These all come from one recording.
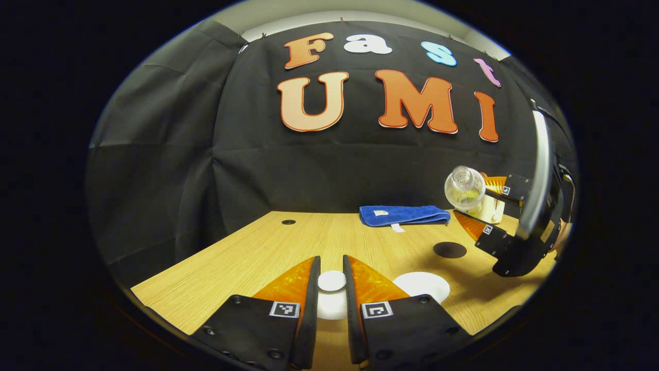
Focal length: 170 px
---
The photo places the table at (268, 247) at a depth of three hundred eighty-six millimetres.
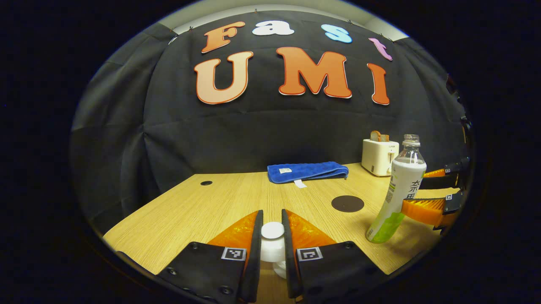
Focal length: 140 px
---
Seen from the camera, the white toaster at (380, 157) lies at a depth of three hundred ninety-seven millimetres.
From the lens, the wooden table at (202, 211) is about three hundred nine millimetres away.
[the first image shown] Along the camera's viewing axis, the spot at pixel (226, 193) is six hundred twenty-one millimetres out.
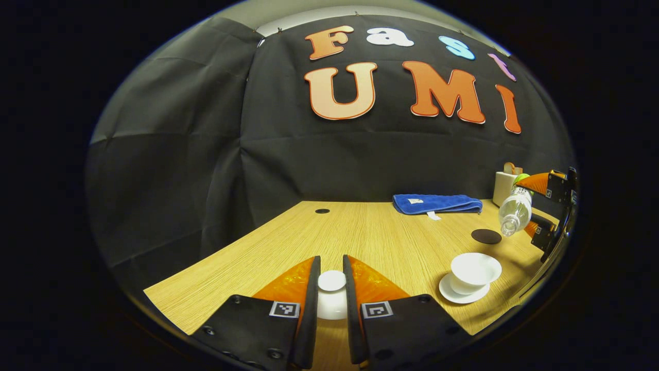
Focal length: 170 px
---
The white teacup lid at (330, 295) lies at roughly eighty-nine millimetres from the camera.
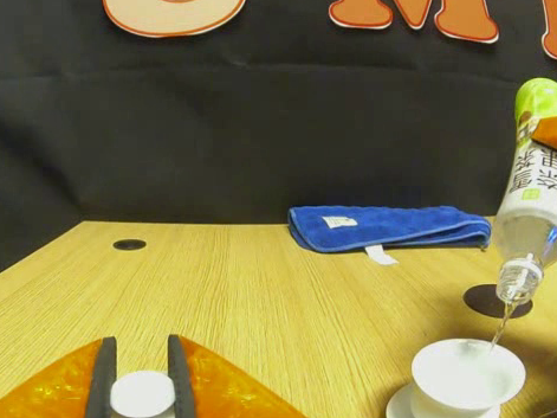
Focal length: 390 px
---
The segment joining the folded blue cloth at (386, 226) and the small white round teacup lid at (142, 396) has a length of five hundred seventy-seven millimetres.
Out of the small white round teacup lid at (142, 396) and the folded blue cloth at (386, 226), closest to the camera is the small white round teacup lid.
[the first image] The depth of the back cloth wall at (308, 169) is six hundred fifty-seven millimetres.
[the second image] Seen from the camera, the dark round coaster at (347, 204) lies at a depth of two hundred ninety-seven millimetres.
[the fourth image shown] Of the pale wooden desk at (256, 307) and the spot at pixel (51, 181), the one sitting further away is the spot at pixel (51, 181).
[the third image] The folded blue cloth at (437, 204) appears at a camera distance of five hundred ten millimetres.
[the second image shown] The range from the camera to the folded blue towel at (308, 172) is five hundred thirty-three millimetres.
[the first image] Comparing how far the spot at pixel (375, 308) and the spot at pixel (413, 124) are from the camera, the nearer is the spot at pixel (375, 308).
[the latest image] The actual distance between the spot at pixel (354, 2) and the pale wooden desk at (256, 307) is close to five hundred seventy-nine millimetres.
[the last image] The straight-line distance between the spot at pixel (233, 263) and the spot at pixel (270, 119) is two hundred eighty-seven millimetres.
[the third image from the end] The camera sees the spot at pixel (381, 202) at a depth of two hundred fifty-nine millimetres.
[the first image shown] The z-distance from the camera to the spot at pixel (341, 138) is six hundred fourteen millimetres.
